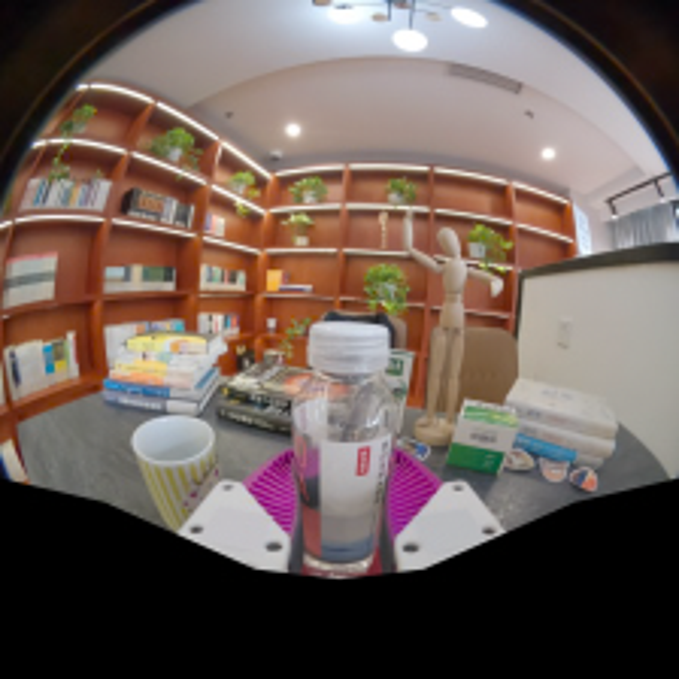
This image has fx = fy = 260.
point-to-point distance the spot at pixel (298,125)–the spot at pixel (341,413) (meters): 2.50
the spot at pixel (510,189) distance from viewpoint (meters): 1.77
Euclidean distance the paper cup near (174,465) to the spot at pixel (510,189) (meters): 2.77
